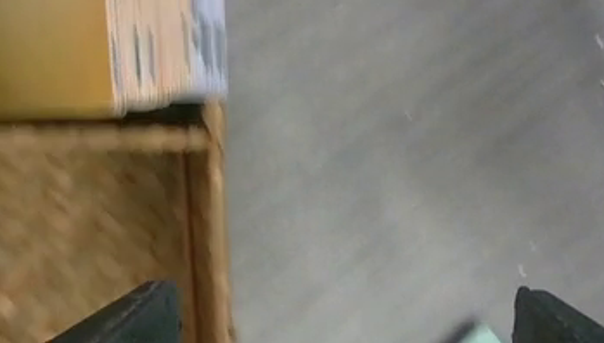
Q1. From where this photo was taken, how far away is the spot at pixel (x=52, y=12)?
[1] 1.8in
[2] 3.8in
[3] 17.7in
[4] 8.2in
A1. 4

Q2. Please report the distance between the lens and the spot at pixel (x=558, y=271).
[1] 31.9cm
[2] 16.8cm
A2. 1

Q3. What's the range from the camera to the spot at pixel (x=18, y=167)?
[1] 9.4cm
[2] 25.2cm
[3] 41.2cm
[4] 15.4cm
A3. 2

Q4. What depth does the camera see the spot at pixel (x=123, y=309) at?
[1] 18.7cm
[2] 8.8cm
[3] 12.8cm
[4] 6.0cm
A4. 3

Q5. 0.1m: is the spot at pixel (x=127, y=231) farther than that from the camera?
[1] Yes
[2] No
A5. 1

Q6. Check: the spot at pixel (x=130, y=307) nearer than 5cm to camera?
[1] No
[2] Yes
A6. 1

